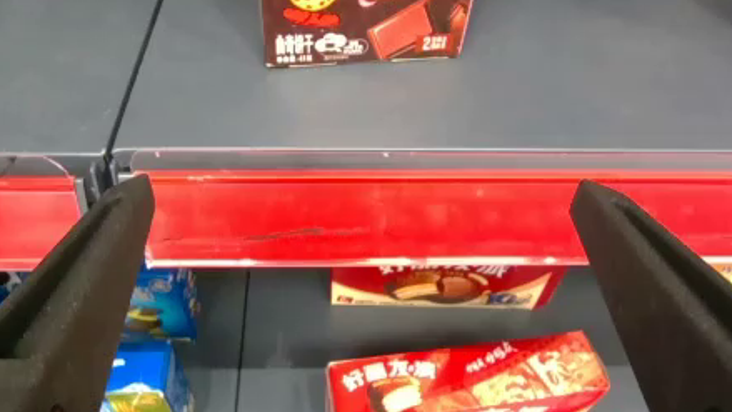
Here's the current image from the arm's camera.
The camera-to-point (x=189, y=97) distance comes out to 23.4cm.
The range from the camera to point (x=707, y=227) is 23.4cm.
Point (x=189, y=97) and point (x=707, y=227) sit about 22.5cm from each other.
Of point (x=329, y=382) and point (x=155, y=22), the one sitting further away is point (x=329, y=382).
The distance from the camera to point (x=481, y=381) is 47.1cm.
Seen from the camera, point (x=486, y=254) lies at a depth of 23.0cm.
